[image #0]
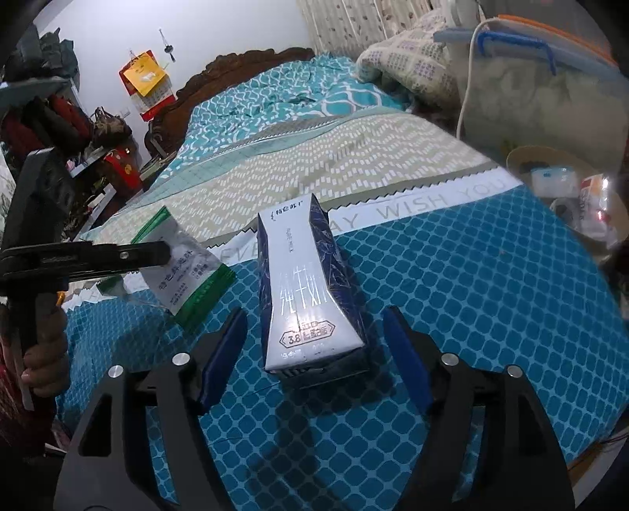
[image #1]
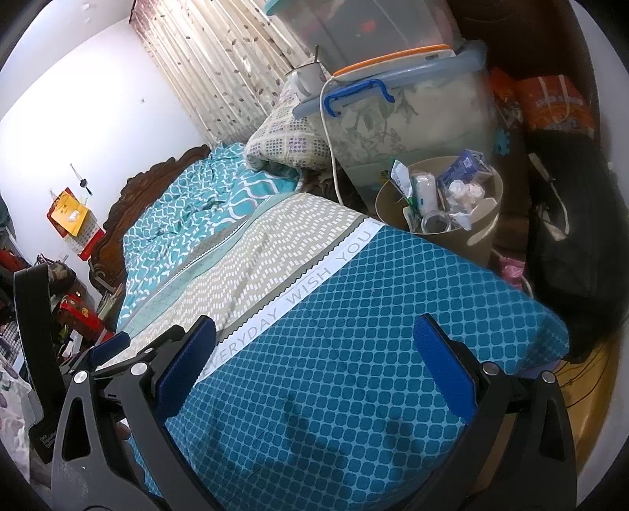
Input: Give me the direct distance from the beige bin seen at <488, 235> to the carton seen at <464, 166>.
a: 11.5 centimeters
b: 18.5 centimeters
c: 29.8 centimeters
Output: a: 11.5 centimeters
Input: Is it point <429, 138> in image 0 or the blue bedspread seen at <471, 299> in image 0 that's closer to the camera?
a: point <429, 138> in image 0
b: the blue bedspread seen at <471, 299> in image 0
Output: b: the blue bedspread seen at <471, 299> in image 0
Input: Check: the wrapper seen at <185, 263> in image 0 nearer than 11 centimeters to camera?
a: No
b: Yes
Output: a: No
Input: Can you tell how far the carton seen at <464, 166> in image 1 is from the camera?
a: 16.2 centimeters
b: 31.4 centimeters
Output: b: 31.4 centimeters
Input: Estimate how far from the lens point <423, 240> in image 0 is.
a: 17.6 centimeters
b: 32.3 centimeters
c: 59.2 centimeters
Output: a: 17.6 centimeters
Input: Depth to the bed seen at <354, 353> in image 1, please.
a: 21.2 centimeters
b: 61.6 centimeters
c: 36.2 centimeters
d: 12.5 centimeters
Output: a: 21.2 centimeters
